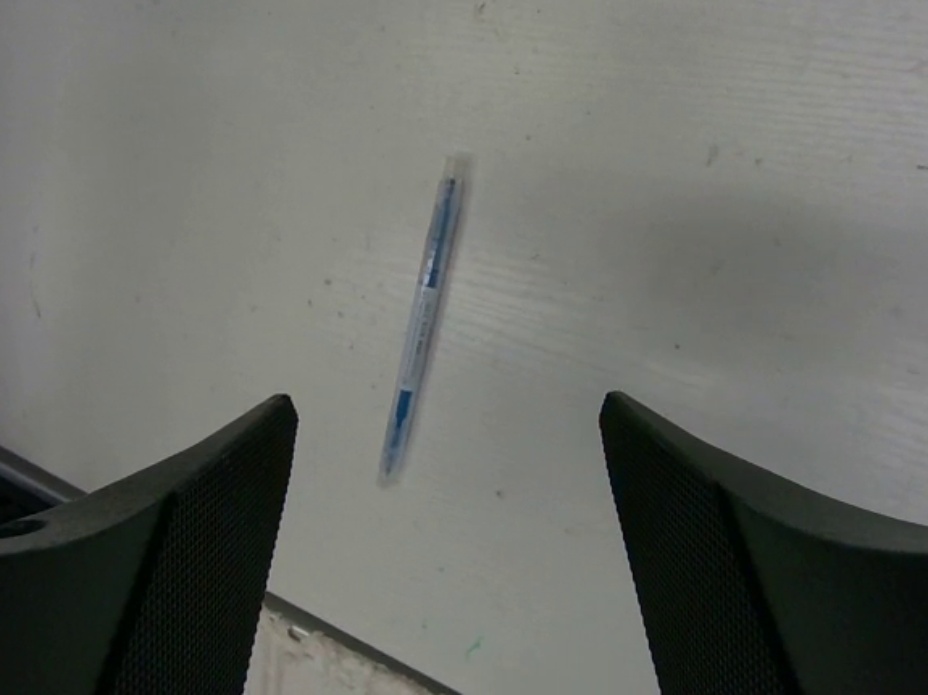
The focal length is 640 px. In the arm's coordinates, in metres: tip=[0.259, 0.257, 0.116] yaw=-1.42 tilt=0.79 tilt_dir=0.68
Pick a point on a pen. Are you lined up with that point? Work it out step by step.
Pen: at (423, 308)
Where the gripper would land, going straight down: (580, 311)
Gap right in the image ≈ -0.067 m
Gap up in the image ≈ -0.004 m
Image right, in the arm's axes = (cos(yaw), sin(yaw)) = (cos(-1.42), sin(-1.42)) = (0.150, -0.989)
Image up, in the arm's axes = (-sin(yaw), cos(yaw)) = (0.989, 0.150)
Move = gap right × image right + gap up × image up = -0.067 × (0.150, -0.989) + (-0.004) × (0.989, 0.150) = (-0.014, 0.066) m
Target = tip + move = (0.259, 0.257) + (-0.014, 0.066) = (0.245, 0.323) m
Distance to move = √((-0.014)² + 0.066²) = 0.067 m
Lined up (within 0.02 m)? 0.067 ≥ 0.02, so no
